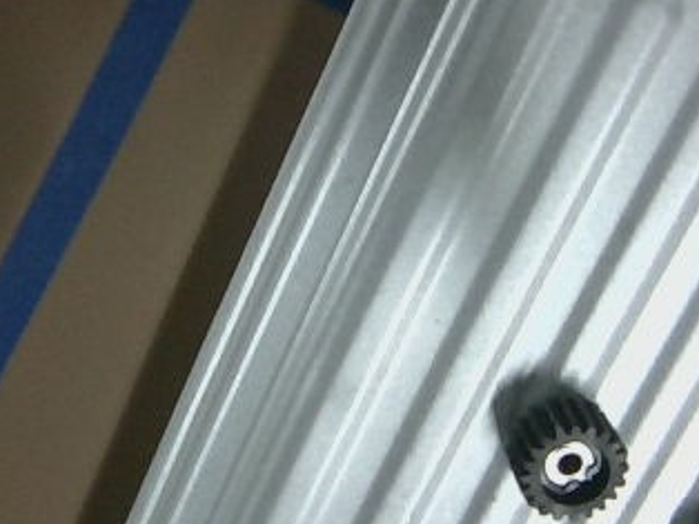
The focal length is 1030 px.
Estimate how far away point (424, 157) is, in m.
0.19
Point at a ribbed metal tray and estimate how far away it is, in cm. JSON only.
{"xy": [684, 128], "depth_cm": 19.1}
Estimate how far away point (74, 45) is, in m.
0.19
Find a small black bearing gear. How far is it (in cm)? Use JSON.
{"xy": [564, 449], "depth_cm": 20.0}
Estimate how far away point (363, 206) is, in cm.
19.4
